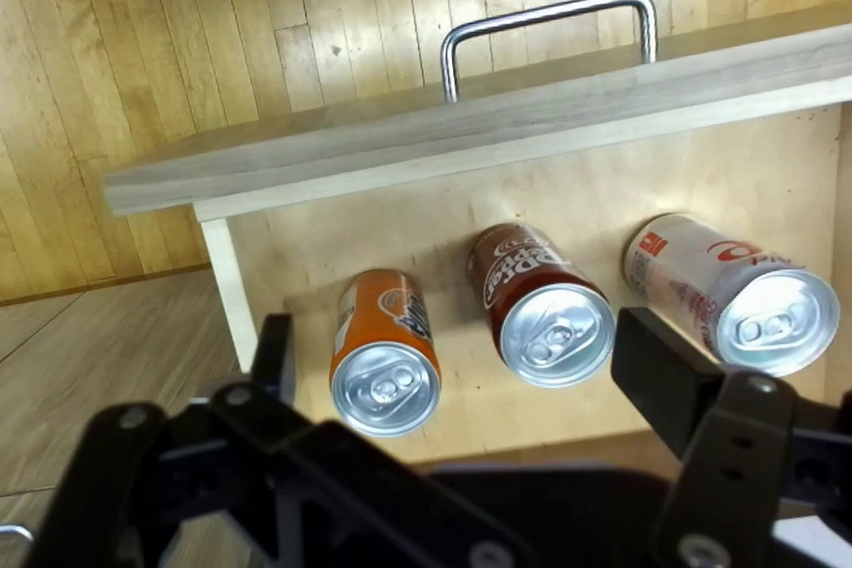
Q: i wonder if the orange can seen at (383, 348) is wider than 1 inch
Write 1 for yes and 0 for no.
A: 1
Q: What depth would a depth sensor at the camera report for the silver can seen at (733, 295) in inches?
A: about 10.7 inches
Q: camera to the Dr Pepper can seen at (541, 307) distance pls
Give it in inches.
A: about 11.0 inches
